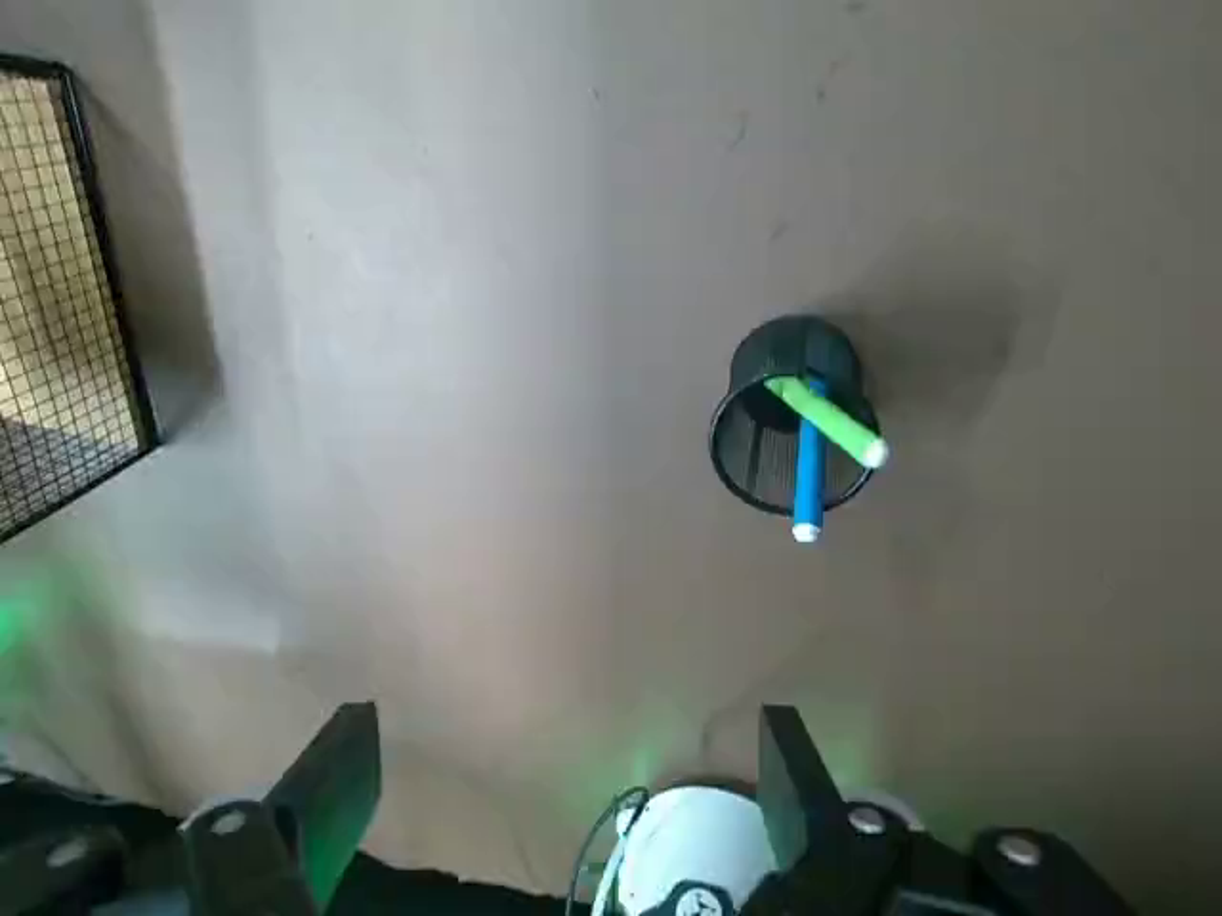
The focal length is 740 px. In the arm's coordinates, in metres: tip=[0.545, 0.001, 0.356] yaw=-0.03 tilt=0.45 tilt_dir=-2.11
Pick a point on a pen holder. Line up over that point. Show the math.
Pen holder: pixel (766, 447)
Spot straight below the gripper: (732, 279)
Error right in the picture ≈ 0.031 m
Error up in the picture ≈ -0.101 m
Picture right, in the arm's axes = (cos(yaw), sin(yaw)) = (cos(-0.03), sin(-0.03)) = (1.000, -0.030)
Picture up, in the arm's axes = (-sin(yaw), cos(yaw)) = (0.030, 1.000)
Move = error right * picture right + error up * picture up = 0.031 * (1.000, -0.030) + (-0.101) * (0.030, 1.000) = (0.028, -0.102) m
Target = tip + move = (0.545, 0.001) + (0.028, -0.102) = (0.573, -0.101) m
Distance to move = sqrt(0.028^2 + (-0.102)^2) = 0.106 m
Lined up to begin with (within 0.02 m)? 0.106 >= 0.02, so no
